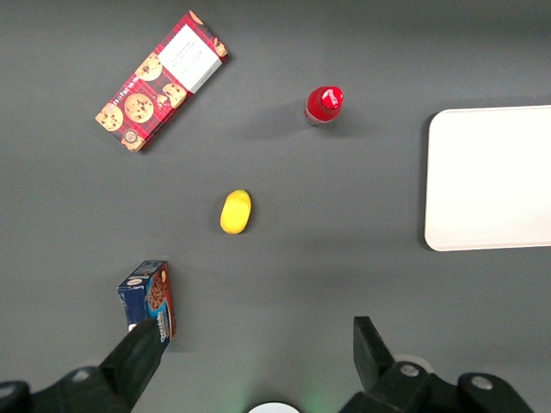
**Determine the additional camera distance of the spot at x=82, y=275 over the cookie box located at x=149, y=303.**
Behind the cookie box located at x=149, y=303, at a greater camera distance, sits the spot at x=82, y=275, by 100 mm.

**Work out how far the spot at x=53, y=191 is from the camera's viewpoint.**
The distance between the lens and the spot at x=53, y=191 is 620 mm.

**the depth at the spot at x=219, y=70?**
The camera sees the spot at x=219, y=70 at a depth of 582 mm.

**I'd like the distance from the camera to the spot at x=76, y=56.**
Relative to the camera, the spot at x=76, y=56 sits at a depth of 574 mm.

**how far away is the spot at x=330, y=194 from the camera in this shot**
The spot at x=330, y=194 is at a depth of 630 mm.

